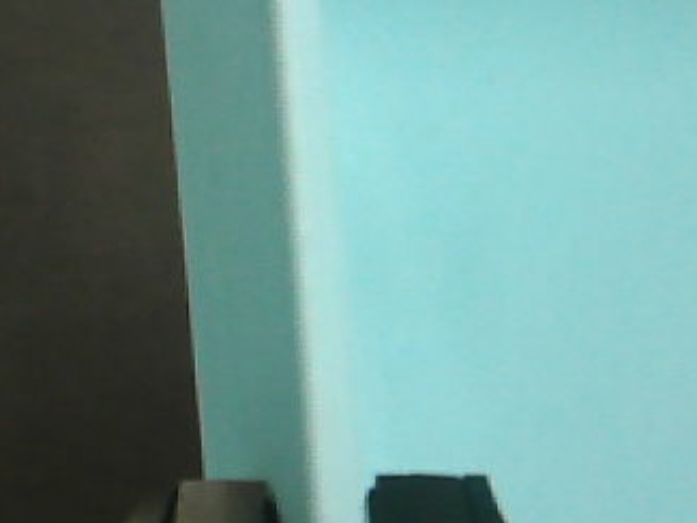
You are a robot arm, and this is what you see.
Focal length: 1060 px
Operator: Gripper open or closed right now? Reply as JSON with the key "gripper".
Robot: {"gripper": "open"}
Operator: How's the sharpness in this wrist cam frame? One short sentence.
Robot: The image is soft and blurry, with little fine detail.
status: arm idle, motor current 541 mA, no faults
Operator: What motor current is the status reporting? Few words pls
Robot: 541 mA
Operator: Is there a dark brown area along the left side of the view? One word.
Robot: Yes
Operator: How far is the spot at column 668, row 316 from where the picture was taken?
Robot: It's roughly 23.1 cm from the lens.
